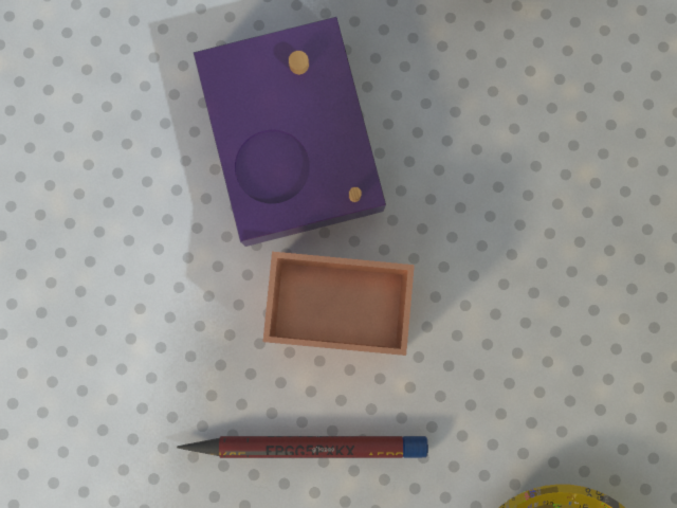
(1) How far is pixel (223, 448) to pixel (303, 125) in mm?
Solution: 176
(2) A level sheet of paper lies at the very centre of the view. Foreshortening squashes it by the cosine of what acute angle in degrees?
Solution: 5
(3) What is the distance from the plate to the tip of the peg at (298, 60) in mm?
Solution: 8
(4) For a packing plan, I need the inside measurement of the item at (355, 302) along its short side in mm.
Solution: 40
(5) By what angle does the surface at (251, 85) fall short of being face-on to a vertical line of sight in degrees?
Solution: 0
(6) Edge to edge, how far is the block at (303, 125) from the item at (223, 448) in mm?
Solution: 103
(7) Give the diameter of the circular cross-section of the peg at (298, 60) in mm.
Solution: 10
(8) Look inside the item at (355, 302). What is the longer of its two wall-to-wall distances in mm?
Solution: 66
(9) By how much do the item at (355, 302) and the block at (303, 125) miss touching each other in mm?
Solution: 11
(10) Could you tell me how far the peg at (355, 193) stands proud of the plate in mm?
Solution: 10
